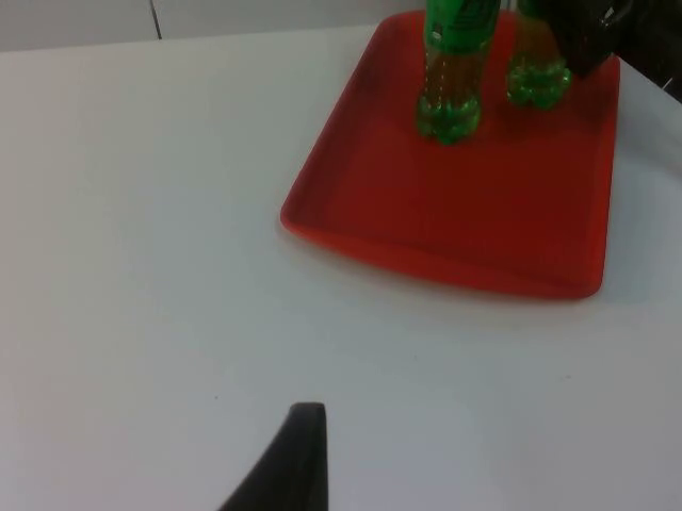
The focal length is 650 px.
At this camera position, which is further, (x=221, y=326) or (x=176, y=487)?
(x=221, y=326)

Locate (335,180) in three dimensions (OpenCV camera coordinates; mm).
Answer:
(-9, -76, 572)

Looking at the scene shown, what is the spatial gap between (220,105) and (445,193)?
0.247m

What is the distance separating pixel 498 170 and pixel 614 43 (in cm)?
13.5

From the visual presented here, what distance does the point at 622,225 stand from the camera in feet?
1.795

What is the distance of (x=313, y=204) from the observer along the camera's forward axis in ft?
1.801

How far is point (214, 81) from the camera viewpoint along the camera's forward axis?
2.218ft

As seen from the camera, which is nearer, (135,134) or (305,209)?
(305,209)

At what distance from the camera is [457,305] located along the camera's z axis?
19.42 inches

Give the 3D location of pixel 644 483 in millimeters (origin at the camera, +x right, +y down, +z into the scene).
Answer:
(184, 133, 405)

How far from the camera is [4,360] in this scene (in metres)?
0.460

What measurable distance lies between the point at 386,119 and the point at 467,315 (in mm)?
235

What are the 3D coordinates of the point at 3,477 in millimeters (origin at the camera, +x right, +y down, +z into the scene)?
(-211, 130, 406)

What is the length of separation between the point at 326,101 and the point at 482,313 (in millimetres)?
288

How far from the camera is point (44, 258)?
20.46 inches

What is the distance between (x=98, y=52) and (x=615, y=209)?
54.6 cm

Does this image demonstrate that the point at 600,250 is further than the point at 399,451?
Yes

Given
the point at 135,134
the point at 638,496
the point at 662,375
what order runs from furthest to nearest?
the point at 135,134
the point at 662,375
the point at 638,496

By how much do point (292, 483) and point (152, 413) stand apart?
0.374 meters

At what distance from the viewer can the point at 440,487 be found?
40.4 centimetres

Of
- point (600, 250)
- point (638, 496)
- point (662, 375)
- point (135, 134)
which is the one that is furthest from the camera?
point (135, 134)

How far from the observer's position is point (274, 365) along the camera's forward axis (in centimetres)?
45.9

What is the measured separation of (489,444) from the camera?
422 mm
